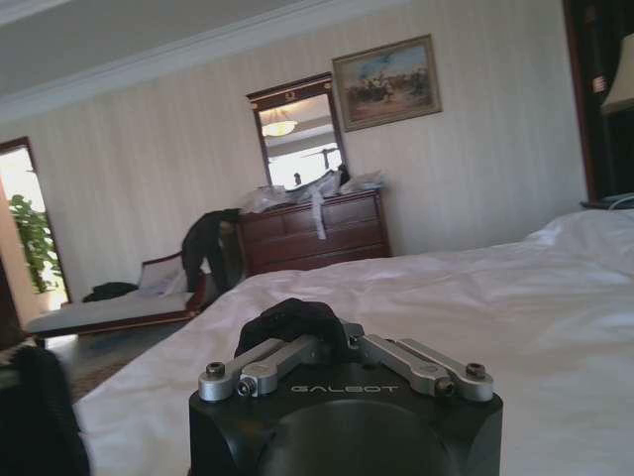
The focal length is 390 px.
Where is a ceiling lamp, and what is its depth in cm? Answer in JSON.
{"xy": [280, 126], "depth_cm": 332.5}
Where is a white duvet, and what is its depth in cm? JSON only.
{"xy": [538, 307], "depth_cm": 68.4}
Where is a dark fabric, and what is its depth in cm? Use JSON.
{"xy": [201, 245], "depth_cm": 277.8}
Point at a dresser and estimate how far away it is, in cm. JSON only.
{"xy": [278, 238], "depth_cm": 302.5}
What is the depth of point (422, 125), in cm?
314.8
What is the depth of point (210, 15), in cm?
304.4
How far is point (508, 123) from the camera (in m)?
3.02
